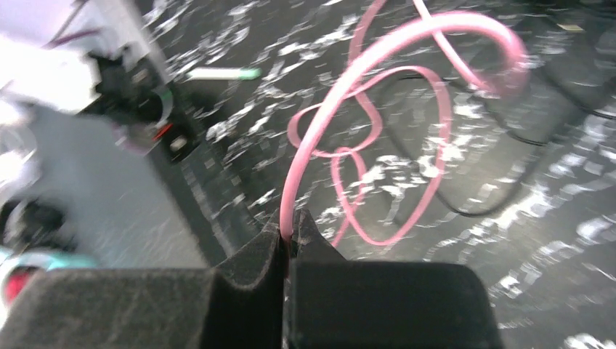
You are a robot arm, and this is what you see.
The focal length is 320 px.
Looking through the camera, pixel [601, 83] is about 0.329 metres away.
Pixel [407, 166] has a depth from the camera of 0.402 metres.
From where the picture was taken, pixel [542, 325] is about 0.350 metres away.
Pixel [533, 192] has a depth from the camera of 0.352 metres.
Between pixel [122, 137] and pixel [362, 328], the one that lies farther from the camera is pixel [122, 137].
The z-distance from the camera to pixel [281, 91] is 0.465 metres.
